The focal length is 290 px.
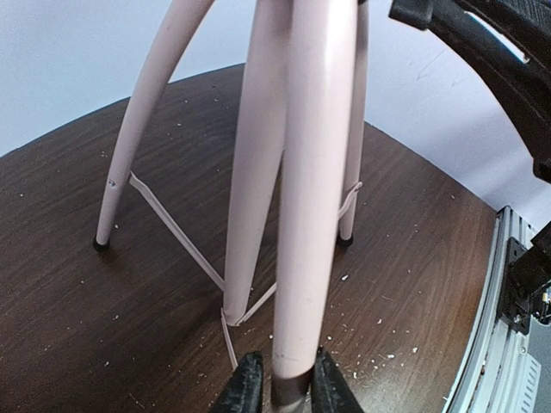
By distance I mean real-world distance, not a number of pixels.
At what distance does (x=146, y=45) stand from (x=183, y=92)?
12.8 cm

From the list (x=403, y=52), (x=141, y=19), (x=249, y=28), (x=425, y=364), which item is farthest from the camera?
(x=249, y=28)

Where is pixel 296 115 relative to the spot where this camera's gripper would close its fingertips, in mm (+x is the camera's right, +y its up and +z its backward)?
(2, 73, 36)

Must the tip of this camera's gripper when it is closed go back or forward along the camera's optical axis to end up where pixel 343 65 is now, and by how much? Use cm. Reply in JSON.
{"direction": "back", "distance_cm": 4.0}

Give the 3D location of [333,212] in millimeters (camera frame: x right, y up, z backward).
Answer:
(11, 1, -62)

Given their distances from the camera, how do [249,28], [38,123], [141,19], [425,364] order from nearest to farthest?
1. [425,364]
2. [38,123]
3. [141,19]
4. [249,28]

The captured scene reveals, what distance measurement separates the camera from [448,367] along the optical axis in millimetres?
259

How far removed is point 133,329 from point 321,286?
0.242 meters

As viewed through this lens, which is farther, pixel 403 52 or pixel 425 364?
pixel 403 52

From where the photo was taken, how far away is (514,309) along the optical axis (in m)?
0.313

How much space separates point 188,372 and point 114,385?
70mm

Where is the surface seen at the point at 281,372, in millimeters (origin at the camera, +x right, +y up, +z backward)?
(-1, -47, -77)

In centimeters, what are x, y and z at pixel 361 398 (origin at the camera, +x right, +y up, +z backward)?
(7.3, -17.4, -23.0)

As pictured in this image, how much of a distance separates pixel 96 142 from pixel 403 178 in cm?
51.8

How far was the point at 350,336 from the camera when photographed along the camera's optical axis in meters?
0.272

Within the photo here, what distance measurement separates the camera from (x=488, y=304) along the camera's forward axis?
32.6 centimetres

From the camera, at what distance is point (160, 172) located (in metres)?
0.371

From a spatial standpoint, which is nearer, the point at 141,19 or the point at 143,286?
the point at 143,286

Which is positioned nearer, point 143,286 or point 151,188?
point 143,286

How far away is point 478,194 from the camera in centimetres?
53.9

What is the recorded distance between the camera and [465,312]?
0.312 meters

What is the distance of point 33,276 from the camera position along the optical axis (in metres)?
0.233

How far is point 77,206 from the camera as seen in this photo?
306 millimetres

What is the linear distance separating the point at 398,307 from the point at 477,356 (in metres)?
0.130

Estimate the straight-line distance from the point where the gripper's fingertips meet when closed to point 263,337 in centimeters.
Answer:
17.7

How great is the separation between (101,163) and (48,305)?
0.723ft

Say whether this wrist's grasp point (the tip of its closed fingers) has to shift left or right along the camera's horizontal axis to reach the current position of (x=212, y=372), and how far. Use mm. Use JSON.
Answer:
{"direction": "left", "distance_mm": 64}
